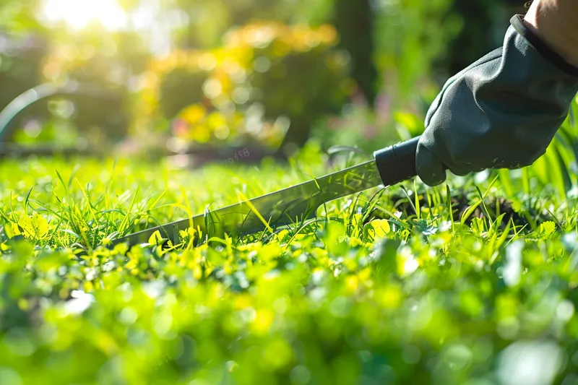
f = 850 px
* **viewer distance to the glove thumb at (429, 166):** 97 cm
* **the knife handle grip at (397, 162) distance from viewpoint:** 99 cm
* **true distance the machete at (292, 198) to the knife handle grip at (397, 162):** 13 cm
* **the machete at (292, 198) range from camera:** 101 cm
